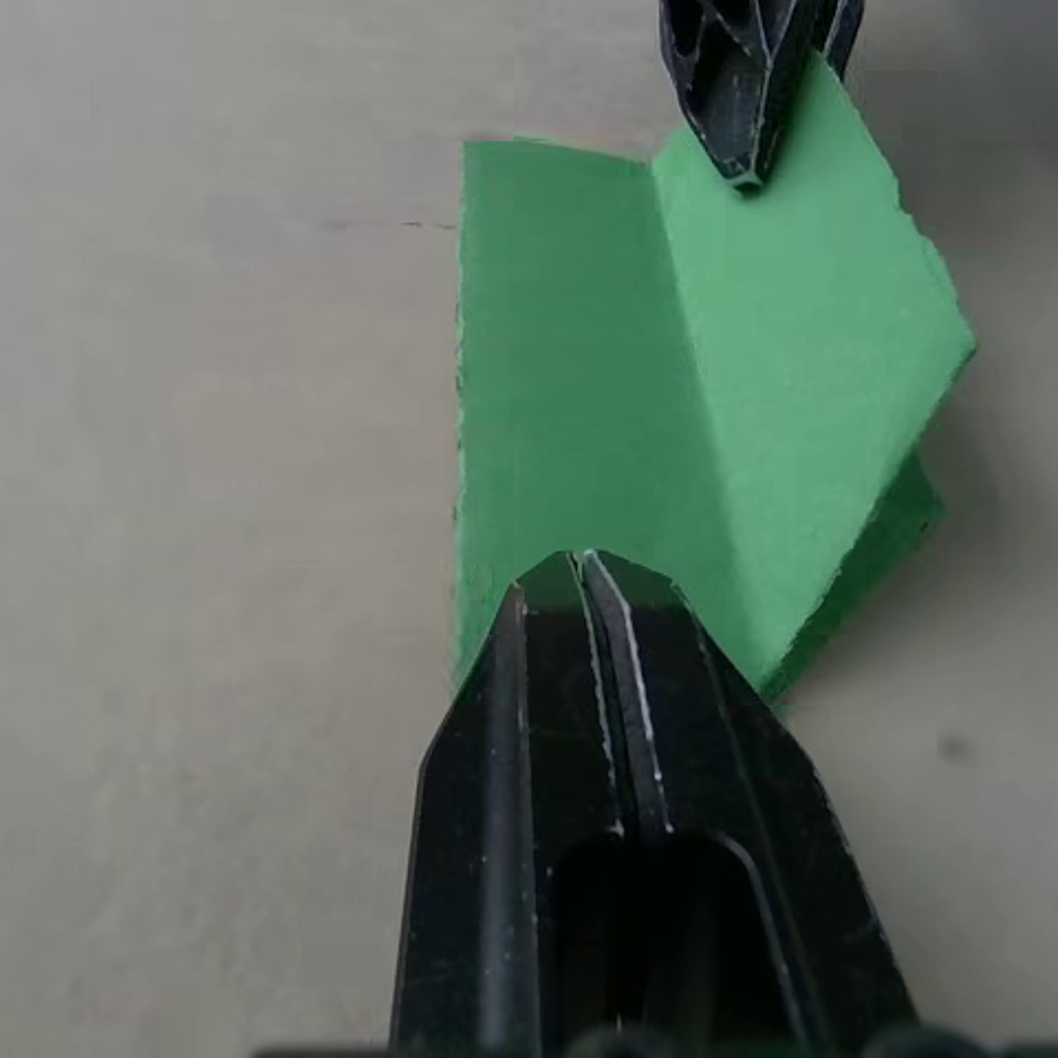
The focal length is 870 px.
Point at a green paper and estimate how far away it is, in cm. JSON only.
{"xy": [706, 373], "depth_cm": 13.6}
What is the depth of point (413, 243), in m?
0.152
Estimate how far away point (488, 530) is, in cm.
11.5
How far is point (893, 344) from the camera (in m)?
0.105
